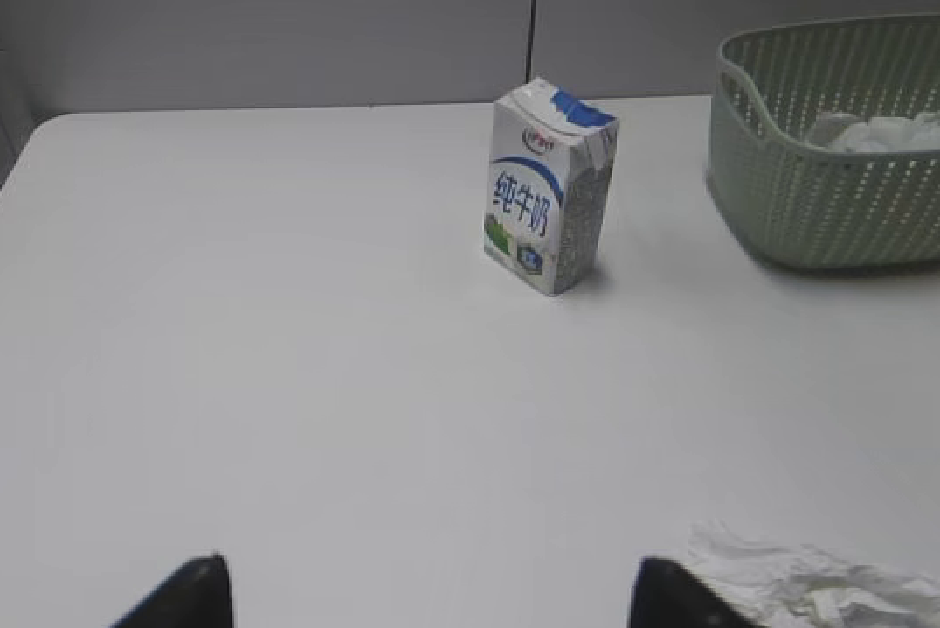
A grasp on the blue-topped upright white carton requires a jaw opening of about 6.9 cm.
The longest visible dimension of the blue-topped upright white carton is 11.4 cm.
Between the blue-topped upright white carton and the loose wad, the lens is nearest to the loose wad.
